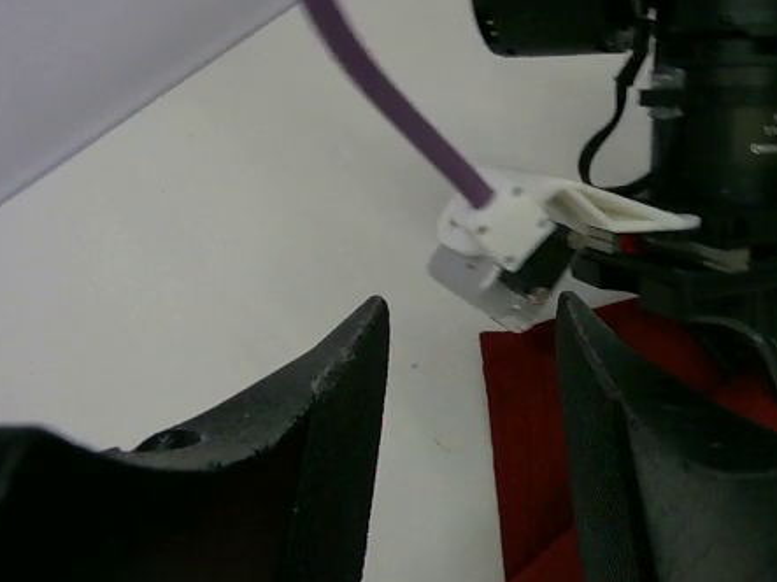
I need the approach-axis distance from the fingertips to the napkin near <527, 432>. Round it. Roughly 0.05 m ahead of the tips.
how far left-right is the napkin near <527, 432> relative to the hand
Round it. Maybe 0.03 m to the right.
